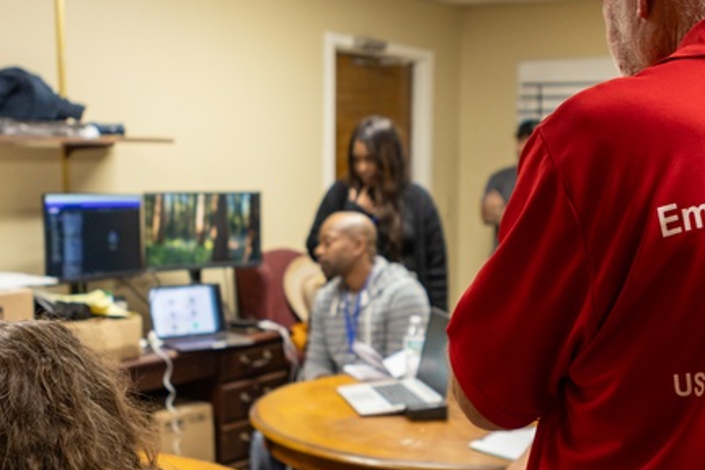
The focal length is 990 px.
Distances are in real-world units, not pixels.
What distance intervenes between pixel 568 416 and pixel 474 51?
6.03m

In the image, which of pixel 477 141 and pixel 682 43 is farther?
pixel 477 141

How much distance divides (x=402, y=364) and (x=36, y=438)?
6.69ft

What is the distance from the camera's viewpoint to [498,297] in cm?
87

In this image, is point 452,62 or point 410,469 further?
point 452,62

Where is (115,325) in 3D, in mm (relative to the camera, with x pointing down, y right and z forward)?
(352, -909, 3858)

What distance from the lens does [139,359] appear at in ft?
12.9

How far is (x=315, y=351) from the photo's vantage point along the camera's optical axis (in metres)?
3.56

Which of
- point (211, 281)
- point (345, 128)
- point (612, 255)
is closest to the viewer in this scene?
point (612, 255)

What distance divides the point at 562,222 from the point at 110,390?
0.70 metres

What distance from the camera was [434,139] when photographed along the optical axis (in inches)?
257

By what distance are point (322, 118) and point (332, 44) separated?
1.38 ft

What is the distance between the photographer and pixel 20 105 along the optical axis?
3802mm

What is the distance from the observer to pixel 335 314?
11.6 feet

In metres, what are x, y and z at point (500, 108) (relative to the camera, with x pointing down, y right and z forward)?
(-0.85, 1.00, 6.60)

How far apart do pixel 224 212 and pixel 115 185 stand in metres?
0.50

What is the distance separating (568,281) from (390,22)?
5399mm

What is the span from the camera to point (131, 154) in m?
4.55

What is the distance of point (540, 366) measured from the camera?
86 cm

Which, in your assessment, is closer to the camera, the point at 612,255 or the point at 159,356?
the point at 612,255

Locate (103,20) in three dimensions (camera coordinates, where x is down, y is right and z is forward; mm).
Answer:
(-920, -1063, 4369)

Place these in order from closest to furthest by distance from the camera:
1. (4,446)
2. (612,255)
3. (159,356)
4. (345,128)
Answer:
(612,255), (4,446), (159,356), (345,128)

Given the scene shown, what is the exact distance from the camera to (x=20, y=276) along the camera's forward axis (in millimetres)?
3804
